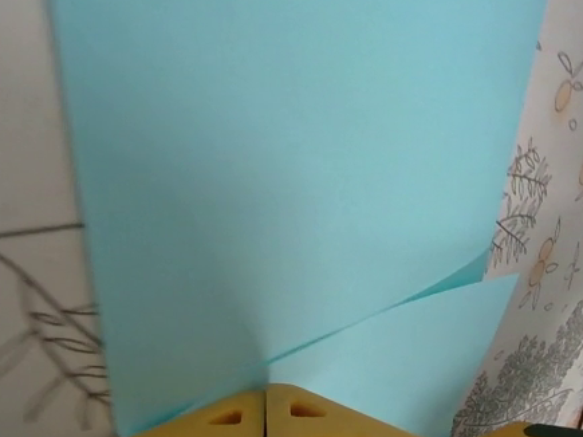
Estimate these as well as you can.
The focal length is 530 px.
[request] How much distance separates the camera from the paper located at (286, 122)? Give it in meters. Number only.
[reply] 0.076
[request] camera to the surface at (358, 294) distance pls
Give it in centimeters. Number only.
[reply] 10.4
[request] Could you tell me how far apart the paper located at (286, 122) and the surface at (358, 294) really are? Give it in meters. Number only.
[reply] 0.042
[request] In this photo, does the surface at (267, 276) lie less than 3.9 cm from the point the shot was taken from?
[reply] no
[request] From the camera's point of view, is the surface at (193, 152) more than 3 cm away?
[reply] yes
